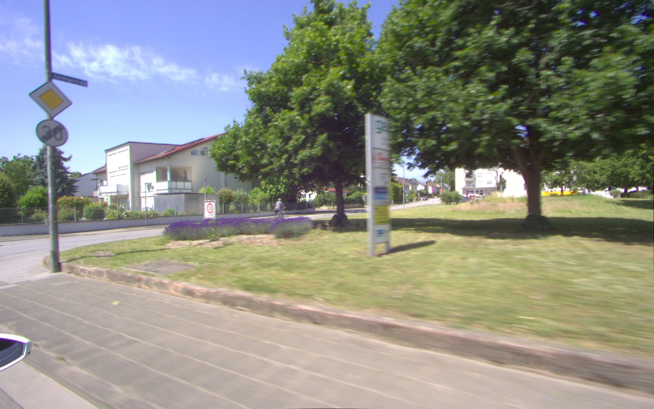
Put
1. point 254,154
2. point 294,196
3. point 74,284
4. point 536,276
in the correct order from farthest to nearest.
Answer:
point 294,196, point 254,154, point 74,284, point 536,276

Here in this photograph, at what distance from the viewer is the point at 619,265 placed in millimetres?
5722

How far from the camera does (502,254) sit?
683cm

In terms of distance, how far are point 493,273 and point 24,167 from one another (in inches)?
3656

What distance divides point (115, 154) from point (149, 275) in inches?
1874

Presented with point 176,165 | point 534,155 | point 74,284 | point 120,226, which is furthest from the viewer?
point 176,165

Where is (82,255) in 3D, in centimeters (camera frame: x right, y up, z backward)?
(-605, -105, -828)

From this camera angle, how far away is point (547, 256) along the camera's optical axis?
667cm

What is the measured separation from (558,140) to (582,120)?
153cm

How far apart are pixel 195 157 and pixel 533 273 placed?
39.7 m

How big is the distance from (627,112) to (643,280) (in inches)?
233

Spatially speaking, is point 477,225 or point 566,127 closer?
point 566,127

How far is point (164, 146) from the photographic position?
44.5 m

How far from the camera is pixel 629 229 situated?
1134 cm

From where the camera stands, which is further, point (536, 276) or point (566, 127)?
point (566, 127)

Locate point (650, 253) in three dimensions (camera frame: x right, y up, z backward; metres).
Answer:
(6.72, -0.85, -6.95)

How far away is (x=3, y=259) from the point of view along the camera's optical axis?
9653mm

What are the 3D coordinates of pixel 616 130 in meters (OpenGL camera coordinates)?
(7.01, 1.87, -8.10)

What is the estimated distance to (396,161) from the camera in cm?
1284

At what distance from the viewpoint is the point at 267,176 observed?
15.6m

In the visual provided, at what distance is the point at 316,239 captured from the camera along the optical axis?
10.4 metres

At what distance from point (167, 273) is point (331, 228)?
29.8ft

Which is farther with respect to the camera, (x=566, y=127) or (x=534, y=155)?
(x=534, y=155)
